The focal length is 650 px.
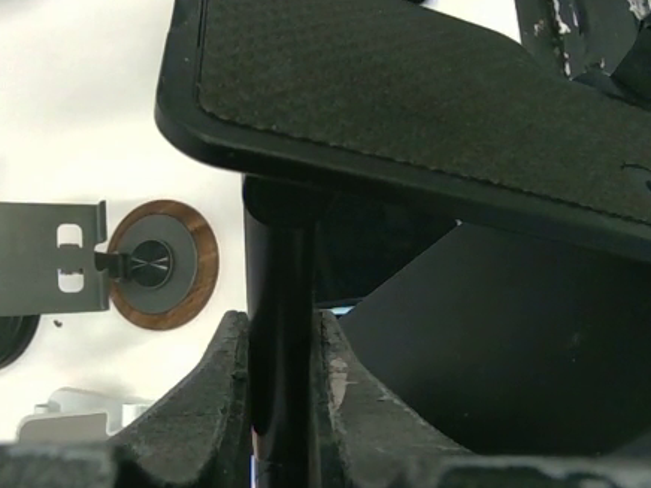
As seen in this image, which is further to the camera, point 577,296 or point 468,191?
point 577,296

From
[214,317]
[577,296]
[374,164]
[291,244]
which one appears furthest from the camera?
[214,317]

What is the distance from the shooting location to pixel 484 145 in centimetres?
8.3

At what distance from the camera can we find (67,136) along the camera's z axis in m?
0.505

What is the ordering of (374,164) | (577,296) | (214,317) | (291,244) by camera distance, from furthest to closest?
(214,317)
(577,296)
(291,244)
(374,164)

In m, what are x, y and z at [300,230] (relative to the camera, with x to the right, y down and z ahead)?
(-0.004, -0.002, 0.096)

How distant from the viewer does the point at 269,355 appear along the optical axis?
11.0cm

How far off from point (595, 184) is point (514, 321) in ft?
0.175

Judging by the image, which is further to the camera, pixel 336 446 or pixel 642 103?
pixel 642 103

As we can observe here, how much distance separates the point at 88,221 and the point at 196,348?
0.114 meters

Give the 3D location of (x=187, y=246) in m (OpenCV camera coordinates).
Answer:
(-0.097, 0.002, 0.445)

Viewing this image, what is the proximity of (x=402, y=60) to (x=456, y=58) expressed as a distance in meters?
0.011

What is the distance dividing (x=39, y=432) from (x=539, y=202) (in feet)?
1.215

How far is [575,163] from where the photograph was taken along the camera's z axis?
0.290 feet

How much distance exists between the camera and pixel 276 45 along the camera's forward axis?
8.6 centimetres

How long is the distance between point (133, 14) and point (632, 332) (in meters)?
0.475

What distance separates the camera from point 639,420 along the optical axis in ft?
0.366

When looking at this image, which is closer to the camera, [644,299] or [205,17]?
[205,17]

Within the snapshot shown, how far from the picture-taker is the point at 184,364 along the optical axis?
444 mm

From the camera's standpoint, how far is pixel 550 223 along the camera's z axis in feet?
0.257

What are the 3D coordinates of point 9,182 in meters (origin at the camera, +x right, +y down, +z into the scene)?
(-0.262, -0.051, 0.520)

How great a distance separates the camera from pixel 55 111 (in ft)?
1.681

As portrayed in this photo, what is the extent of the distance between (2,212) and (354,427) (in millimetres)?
350
